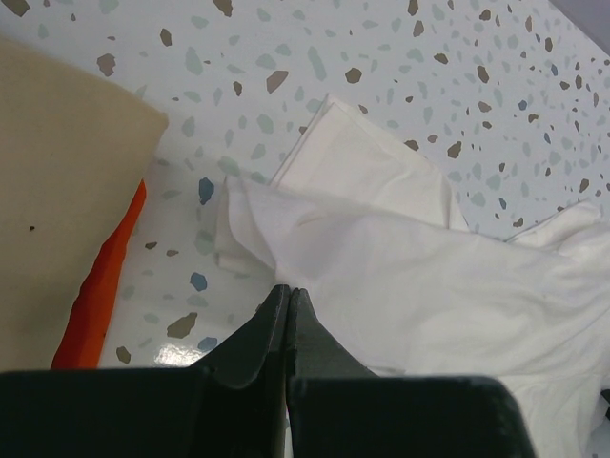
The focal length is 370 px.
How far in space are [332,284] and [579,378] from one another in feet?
1.16

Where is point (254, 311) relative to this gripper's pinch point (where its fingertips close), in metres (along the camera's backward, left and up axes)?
(-0.166, 0.040, -0.043)

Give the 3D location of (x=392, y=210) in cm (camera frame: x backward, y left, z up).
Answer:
(-37.0, -8.1, 2.2)

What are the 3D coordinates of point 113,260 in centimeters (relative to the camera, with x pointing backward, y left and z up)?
(-25.0, 13.4, -1.9)

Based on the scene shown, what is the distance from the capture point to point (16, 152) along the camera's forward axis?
0.567 feet

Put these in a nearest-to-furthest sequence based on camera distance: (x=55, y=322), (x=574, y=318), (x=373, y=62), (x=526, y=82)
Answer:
(x=55, y=322) < (x=373, y=62) < (x=574, y=318) < (x=526, y=82)

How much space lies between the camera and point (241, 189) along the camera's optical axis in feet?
1.00

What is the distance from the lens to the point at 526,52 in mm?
454

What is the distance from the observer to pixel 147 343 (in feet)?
0.92

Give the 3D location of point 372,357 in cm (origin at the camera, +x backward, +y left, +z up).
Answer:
(-35.2, -5.8, -11.9)

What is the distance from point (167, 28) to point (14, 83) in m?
0.15

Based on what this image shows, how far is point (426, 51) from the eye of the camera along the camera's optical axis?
0.39 m

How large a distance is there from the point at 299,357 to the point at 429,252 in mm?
318

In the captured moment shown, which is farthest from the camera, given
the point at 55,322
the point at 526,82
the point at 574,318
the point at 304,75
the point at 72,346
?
the point at 526,82

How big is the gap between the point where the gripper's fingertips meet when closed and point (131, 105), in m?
0.14

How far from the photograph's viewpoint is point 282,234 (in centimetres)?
31.7

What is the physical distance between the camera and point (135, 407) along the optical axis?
3.1cm

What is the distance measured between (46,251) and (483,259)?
15.14 inches

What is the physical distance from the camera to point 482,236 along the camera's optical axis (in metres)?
0.42

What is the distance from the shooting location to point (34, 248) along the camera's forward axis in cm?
16.9

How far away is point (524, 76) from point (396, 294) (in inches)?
12.68

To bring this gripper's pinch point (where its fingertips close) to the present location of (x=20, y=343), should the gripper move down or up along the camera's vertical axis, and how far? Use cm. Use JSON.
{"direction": "down", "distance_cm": 2.6}

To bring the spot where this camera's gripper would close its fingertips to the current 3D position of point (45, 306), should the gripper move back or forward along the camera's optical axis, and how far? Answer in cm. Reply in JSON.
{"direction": "forward", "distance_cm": 2.5}

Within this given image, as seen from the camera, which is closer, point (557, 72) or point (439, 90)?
point (439, 90)

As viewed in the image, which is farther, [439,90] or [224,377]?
[439,90]

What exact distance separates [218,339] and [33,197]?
175 millimetres

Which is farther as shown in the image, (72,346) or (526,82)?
(526,82)
